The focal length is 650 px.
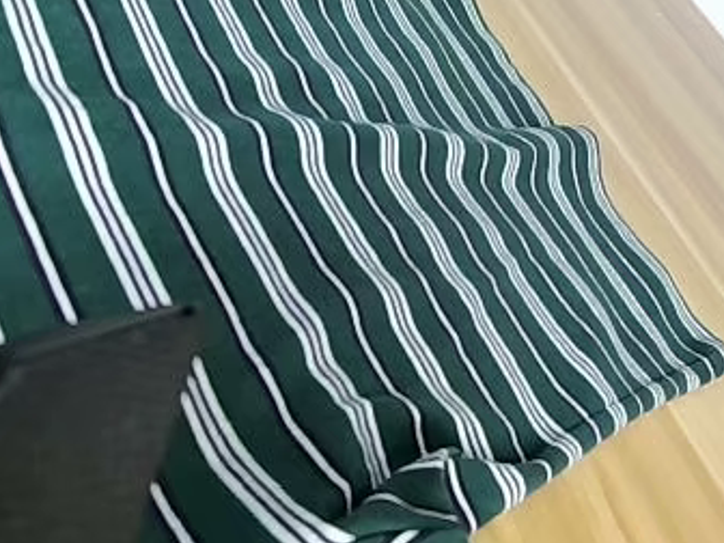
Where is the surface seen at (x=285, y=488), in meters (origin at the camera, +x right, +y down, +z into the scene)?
(-0.019, 0.056, 0.175)

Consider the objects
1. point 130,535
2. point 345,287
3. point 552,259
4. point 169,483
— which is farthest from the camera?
point 552,259

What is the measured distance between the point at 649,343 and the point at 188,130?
22.8cm

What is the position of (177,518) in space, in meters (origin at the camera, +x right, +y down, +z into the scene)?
(-0.042, 0.057, 0.159)

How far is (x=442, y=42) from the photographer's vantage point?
37.5 cm

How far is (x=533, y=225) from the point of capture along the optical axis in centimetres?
31.6

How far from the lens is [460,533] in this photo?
16.2 cm

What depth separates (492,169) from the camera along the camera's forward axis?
32.3 centimetres

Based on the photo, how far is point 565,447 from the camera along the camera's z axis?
233 millimetres

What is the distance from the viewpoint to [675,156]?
1.506ft

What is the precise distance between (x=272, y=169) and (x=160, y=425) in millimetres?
159

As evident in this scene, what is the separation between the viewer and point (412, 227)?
263mm

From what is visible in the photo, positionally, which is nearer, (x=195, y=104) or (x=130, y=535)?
(x=130, y=535)

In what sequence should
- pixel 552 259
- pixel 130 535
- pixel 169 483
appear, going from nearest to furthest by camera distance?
pixel 130 535 < pixel 169 483 < pixel 552 259

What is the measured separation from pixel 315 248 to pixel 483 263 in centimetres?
8.2

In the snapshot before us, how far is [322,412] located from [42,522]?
12.7 centimetres

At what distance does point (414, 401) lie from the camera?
8.31 inches

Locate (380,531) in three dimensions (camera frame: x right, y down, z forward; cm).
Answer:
(0.5, 6.2, 15.7)

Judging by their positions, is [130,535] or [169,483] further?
[169,483]

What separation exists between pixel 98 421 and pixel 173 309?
1.9cm

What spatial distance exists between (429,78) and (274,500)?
24.4cm

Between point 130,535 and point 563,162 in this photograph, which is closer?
point 130,535

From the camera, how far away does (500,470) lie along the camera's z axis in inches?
8.09
